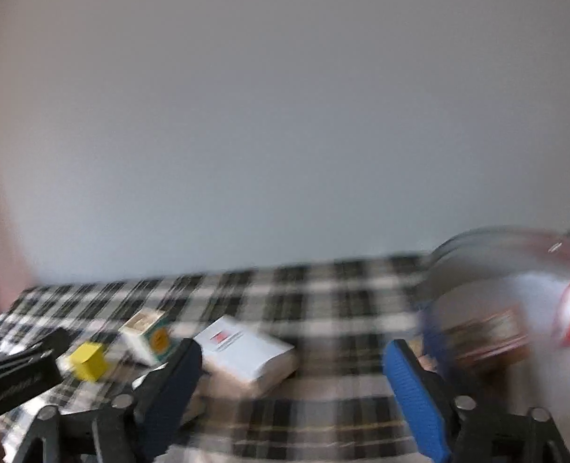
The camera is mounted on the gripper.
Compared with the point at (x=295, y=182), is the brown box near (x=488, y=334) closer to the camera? Yes
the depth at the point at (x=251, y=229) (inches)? About 14.1 in
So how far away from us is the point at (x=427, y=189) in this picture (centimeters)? About 32.0 cm
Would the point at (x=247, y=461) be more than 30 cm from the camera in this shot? No
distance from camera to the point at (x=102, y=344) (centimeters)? About 25.3 cm
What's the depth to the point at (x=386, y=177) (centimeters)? About 32.1 cm
